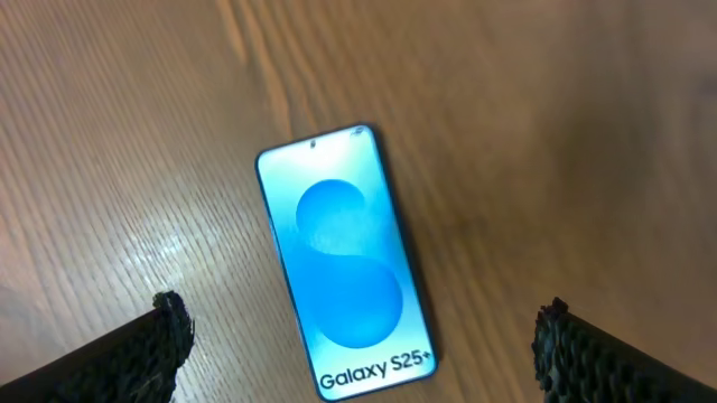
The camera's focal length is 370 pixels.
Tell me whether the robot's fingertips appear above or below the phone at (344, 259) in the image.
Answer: Below
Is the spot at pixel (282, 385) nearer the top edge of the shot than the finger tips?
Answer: No
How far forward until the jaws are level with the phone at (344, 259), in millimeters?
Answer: 112 mm
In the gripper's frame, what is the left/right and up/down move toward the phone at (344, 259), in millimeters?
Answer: Left 9 mm, down 56 mm
